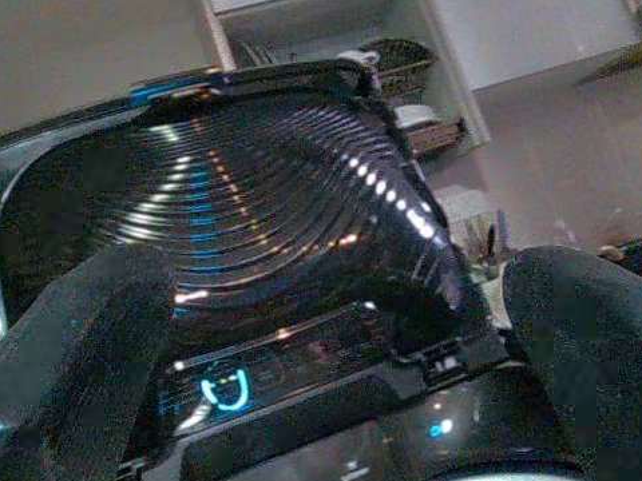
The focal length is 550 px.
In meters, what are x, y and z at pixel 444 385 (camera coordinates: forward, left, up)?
(0.591, -0.132, -0.154)

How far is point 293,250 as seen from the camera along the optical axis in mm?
548

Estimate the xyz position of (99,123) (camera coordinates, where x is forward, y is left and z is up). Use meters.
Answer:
(0.599, 0.252, 0.134)

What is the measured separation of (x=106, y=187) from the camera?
559 mm

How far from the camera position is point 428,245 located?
58.4cm

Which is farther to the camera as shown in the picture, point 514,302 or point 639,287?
point 514,302

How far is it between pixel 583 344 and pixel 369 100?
2.044 ft

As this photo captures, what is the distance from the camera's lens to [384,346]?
57.9 centimetres

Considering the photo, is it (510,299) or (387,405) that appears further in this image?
(387,405)

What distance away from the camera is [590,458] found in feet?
0.271

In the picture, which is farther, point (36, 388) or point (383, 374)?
point (383, 374)

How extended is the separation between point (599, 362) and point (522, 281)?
23 millimetres

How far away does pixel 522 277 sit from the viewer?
9.8cm

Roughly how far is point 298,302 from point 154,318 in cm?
44.9

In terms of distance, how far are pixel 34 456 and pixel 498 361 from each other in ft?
1.939

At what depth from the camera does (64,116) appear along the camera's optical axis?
0.597m

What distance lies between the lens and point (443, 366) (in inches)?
23.23

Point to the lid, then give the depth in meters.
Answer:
(230, 214), 0.554 meters
